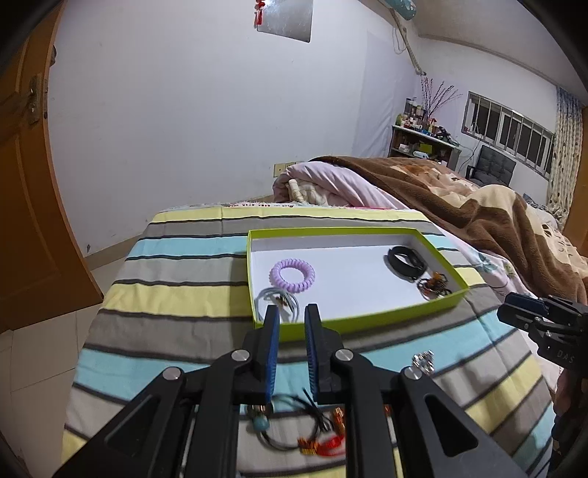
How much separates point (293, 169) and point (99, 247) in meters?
1.096

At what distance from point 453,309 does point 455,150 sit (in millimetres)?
2312

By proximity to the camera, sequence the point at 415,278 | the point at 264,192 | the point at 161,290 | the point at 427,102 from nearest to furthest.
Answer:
the point at 161,290
the point at 415,278
the point at 264,192
the point at 427,102

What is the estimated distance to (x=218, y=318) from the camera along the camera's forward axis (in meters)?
0.217

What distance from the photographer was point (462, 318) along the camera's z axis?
0.756 ft

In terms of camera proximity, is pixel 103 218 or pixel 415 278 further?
pixel 103 218

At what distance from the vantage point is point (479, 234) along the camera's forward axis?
49.8 cm

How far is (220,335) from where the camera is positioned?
200 millimetres

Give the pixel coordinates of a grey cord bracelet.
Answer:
(276,299)

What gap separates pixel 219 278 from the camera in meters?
0.262

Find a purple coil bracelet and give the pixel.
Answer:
[292,275]

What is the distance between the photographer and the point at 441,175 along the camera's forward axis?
1.041 meters

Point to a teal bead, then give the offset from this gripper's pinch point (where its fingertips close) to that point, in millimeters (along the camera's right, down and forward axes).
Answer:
(261, 423), offset (-22, 94, 4)

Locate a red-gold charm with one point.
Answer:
(323,447)

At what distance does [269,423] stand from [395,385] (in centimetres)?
12.6

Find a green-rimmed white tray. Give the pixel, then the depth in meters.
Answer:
(353, 323), 0.200 meters

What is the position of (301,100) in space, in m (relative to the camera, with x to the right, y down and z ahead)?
(0.071, -0.977, 1.218)

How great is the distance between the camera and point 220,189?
4.077 feet

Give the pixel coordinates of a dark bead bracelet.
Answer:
[434, 286]

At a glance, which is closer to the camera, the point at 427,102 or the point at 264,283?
the point at 264,283

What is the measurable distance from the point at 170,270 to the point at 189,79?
3.463 feet

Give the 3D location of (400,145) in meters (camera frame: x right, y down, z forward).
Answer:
(1.172, -1.146, 2.023)

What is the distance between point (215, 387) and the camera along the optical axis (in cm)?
5.9
